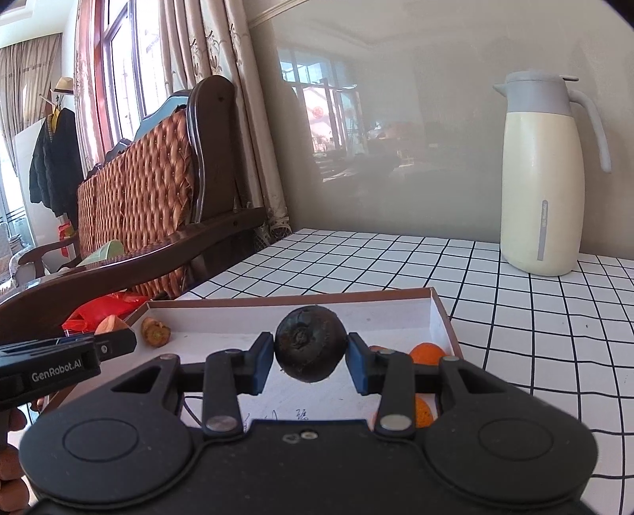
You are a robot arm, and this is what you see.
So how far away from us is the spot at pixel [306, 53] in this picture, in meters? about 0.509 m
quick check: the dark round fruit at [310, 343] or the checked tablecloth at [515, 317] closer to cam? the dark round fruit
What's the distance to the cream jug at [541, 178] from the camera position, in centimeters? about 26.5 cm
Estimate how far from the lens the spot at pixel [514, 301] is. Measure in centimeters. about 28.0 cm
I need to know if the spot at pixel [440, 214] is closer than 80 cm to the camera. yes
